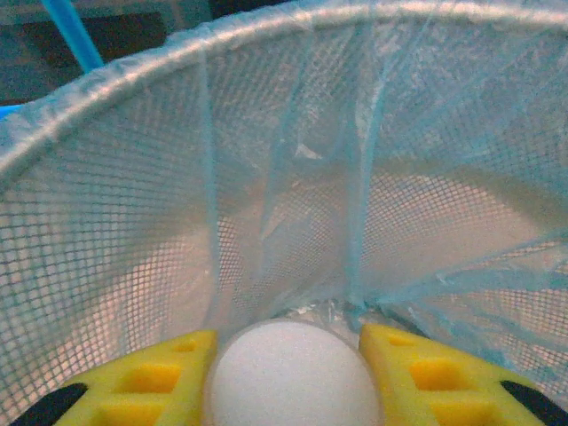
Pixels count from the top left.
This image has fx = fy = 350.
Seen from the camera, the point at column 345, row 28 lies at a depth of 11.6 centimeters.
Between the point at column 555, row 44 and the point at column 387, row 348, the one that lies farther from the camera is the point at column 555, row 44.
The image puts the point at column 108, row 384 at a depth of 6.5 centimeters.
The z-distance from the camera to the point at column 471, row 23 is 13.1 centimeters.
